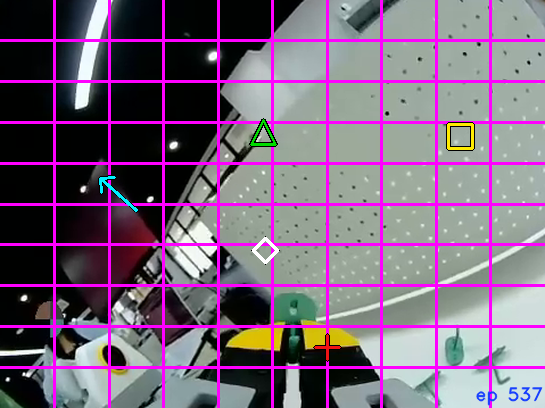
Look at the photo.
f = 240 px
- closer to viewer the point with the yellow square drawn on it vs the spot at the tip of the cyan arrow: The point with the yellow square drawn on it
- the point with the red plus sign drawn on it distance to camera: 8cm
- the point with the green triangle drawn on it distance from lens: 284cm
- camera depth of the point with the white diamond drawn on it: 48cm
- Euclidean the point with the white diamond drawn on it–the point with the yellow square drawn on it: 40cm
